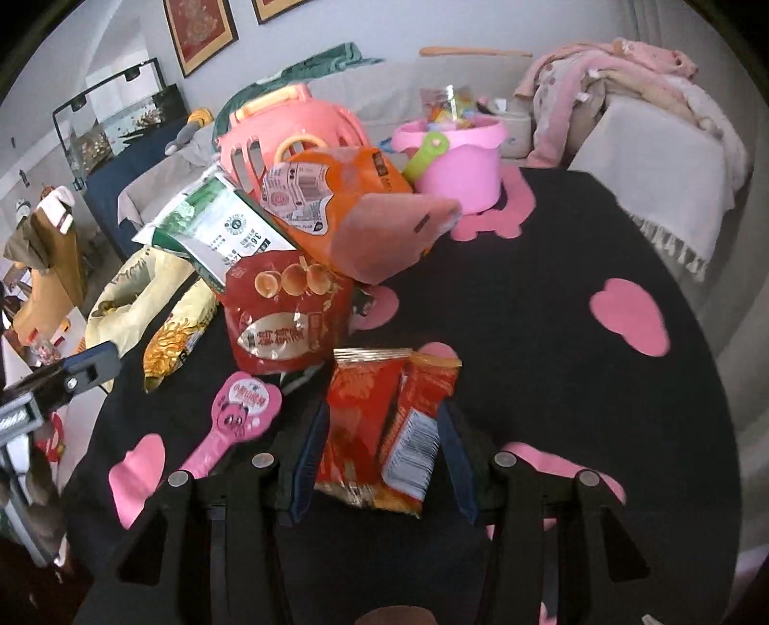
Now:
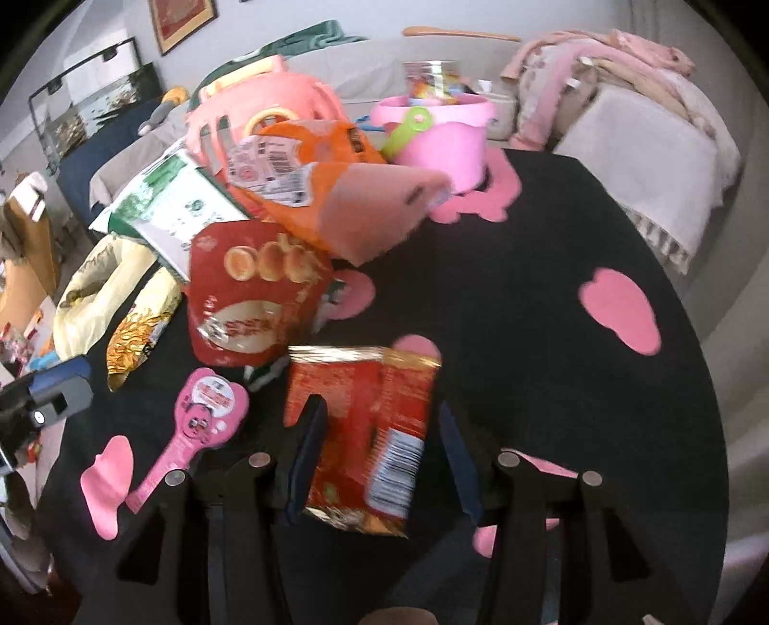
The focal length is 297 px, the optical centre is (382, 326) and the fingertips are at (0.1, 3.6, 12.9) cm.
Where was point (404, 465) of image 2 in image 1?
[423, 450]
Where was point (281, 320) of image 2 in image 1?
[311, 328]
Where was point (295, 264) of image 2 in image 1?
[317, 280]
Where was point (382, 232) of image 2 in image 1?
[392, 258]
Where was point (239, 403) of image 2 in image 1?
[273, 402]
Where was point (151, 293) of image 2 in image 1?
[187, 304]
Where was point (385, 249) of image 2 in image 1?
[396, 272]
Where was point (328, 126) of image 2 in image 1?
[351, 152]
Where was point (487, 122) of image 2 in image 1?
[501, 143]
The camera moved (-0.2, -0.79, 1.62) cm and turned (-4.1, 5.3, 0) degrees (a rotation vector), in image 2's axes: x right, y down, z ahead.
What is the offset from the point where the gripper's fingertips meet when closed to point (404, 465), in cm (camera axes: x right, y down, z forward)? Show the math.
Same point in image 1: (423, 450)
Lens distortion: small
Without the rotation = (423, 450) rotated by (4.1, -5.3, 0) degrees = (395, 425)
Parallax in y = 425 - 465 = -40 px
Pixels from centre = 425 - 326 = 99 px
Depth = (focal length * move down - pixels from centre * move ahead) / parallax = (297 * (-0.79) - 99 * 1.62) / (-40) = (-234.63 - 160.38) / (-40) = -395.01 / (-40) = 9.9 cm
Right of the camera ≈ 0.8 cm
Down from the camera ≈ 5.0 cm
Offset = (right, down, depth) - fingertips = (0.8, 5.0, 9.9) - (0.1, 3.6, 12.9) = (0.7, 1.4, -3.0) cm
Between the fingers? maybe
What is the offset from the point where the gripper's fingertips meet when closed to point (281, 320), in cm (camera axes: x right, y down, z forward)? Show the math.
Same point in image 1: (311, 328)
Lens distortion: small
Without the rotation = (311, 328) rotated by (4.1, -5.3, 0) degrees = (281, 306)
Parallax in y = 306 - 320 = -14 px
Pixels from centre = 306 - 326 = -20 px
Depth = (focal length * move down - pixels from centre * move ahead) / parallax = (297 * (-0.79) - (-20) * 1.62) / (-14) = (-234.63 - (-32.4)) / (-14) = -202.23 / (-14) = 14.4 cm
Right of the camera ≈ -5.1 cm
Down from the camera ≈ -0.3 cm
Offset = (right, down, depth) - fingertips = (-5.1, -0.3, 14.4) - (0.1, 3.6, 12.9) = (-5.2, -3.9, 1.5) cm
Between the fingers? no
